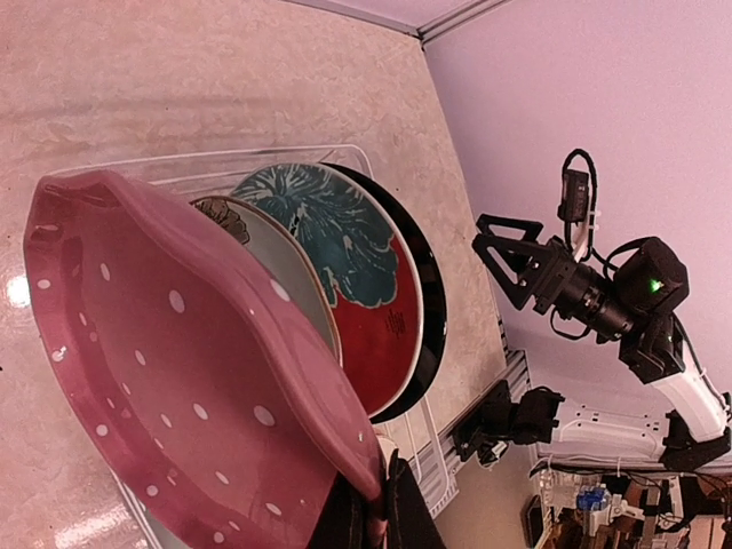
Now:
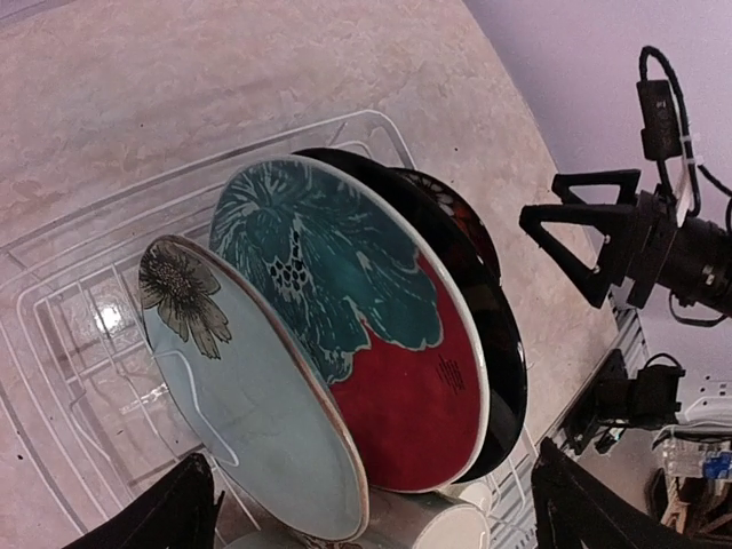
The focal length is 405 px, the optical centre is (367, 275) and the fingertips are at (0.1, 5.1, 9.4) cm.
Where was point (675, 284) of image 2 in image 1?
[562, 302]
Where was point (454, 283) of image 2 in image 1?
[413, 258]
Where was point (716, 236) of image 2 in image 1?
[595, 276]
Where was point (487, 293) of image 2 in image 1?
[431, 270]
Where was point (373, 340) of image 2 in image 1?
[339, 300]
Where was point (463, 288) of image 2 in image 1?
[417, 264]
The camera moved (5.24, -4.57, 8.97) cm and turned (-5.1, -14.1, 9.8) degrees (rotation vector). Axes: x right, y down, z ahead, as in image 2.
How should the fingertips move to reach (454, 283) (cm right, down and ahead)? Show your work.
Same point in image 1: (413, 258)
Lens distortion: small
Without the rotation = (413, 258) rotated by (5.1, 14.1, -9.8) degrees = (512, 202)
Shift in y = 202 − 283 = -81 px
Pixels from centre = 202 − 275 = -73 px
Depth = (focal length × move down − pixels from centre × move ahead) / shift = (405 × (-4.57) − (-73) × 8.97) / (-81) = (-1850.85 − (-654.81)) / (-81) = -1196.04 / (-81) = 14.8 cm
Right of the camera = (x − centre x) × depth / focal length = (454 − 367) × 14.8 / 405 = 3.2 cm
Down from the camera = (y − centre y) × depth / focal length = (283 − 275) × 14.8 / 405 = 0.3 cm
Offset = (right, down, depth) − fingertips = (3.2, 0.3, 14.8) − (0.1, 5.1, 9.4) = (3.1, -4.8, 5.4) cm
Between the fingers? no
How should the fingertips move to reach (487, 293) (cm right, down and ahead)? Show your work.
Same point in image 1: (431, 270)
Lens distortion: small
Without the rotation = (431, 270) rotated by (5.1, 14.1, -9.8) degrees = (535, 211)
Shift in y = 211 − 293 = -82 px
Pixels from centre = 211 − 275 = -64 px
Depth = (focal length × move down − pixels from centre × move ahead) / shift = (405 × (-4.57) − (-64) × 8.97) / (-82) = (-1850.85 − (-574.08)) / (-82) = -1276.77 / (-82) = 15.6 cm
Right of the camera ≈ 4.8 cm
Down from the camera ≈ 0.7 cm
Offset = (right, down, depth) − fingertips = (4.8, 0.7, 15.6) − (0.1, 5.1, 9.4) = (4.7, -4.4, 6.2) cm
Between the fingers? no
